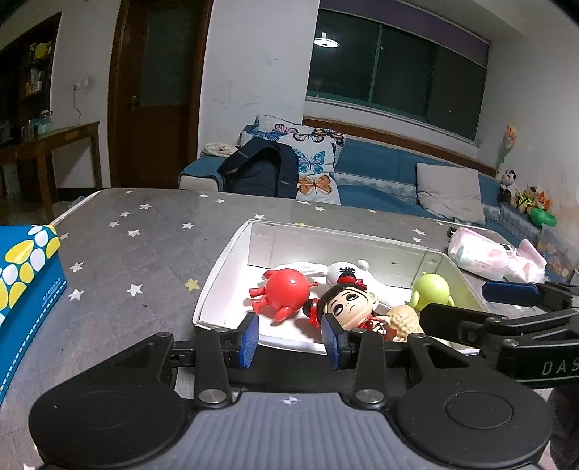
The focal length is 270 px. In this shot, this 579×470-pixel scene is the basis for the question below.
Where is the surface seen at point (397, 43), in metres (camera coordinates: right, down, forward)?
(1.076, -2.155, 1.952)

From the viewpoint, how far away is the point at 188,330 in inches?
10.20

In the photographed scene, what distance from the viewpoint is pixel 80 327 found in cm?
22.4

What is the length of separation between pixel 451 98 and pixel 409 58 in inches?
25.59

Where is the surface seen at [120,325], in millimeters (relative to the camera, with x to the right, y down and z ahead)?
(-188, 78, 243)

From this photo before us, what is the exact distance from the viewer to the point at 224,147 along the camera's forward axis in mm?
1518

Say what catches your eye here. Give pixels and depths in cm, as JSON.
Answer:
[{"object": "white plush", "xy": [343, 271], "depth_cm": 30.2}, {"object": "red round toy", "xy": [285, 289], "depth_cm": 27.4}, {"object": "pink tissue pack", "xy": [485, 253], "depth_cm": 41.2}, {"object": "big-headed doll", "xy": [349, 304], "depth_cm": 24.6}, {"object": "green toy", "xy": [431, 289], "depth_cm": 27.8}, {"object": "white open box", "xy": [216, 274], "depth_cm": 23.4}]

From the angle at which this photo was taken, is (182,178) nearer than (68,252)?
No

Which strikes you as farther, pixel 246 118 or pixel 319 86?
pixel 319 86

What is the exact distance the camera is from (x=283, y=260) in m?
0.36

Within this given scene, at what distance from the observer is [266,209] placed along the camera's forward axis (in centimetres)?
55.4

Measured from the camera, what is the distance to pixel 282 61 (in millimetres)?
1595

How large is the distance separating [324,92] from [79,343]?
2705 millimetres

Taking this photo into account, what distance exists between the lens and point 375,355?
84mm

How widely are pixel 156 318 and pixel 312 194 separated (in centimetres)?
137.3

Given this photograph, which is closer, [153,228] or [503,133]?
[153,228]

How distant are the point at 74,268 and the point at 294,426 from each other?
16.16 inches

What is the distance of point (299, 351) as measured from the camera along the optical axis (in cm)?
17.5
